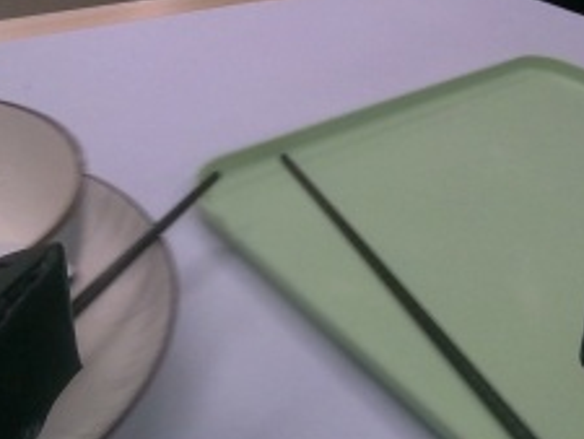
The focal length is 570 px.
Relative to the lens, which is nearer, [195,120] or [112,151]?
[112,151]

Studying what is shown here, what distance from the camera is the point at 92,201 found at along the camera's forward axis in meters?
0.241

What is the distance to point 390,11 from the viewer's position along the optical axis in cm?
58.4

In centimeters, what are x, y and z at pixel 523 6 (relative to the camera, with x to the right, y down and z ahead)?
(26.1, -24.1, 65.1)

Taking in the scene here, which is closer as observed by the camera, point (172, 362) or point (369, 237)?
point (172, 362)

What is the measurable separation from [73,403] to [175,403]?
0.034m

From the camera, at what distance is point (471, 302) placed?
0.256m

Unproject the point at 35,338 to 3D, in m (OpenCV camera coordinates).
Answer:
(-0.037, 0.017, 0.079)

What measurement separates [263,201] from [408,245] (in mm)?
77

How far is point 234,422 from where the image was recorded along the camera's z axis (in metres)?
0.196

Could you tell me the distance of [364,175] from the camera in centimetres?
32.7

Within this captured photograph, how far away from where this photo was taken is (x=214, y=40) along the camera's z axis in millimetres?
464

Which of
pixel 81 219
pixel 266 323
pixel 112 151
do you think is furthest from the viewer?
pixel 112 151

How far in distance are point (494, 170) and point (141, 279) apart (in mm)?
232

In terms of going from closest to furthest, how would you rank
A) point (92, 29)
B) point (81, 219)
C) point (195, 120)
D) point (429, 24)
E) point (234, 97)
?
point (81, 219)
point (195, 120)
point (234, 97)
point (92, 29)
point (429, 24)

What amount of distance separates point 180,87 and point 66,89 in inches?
2.97

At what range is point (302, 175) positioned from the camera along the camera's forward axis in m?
0.315

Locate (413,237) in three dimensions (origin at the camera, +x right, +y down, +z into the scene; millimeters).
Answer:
(61, 9, 287)

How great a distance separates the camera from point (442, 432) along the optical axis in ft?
0.647

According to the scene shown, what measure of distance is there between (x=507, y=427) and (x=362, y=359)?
0.057m

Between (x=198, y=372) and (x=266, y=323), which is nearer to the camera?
(x=198, y=372)

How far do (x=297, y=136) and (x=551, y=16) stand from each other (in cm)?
44.4

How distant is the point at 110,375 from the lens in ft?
0.620
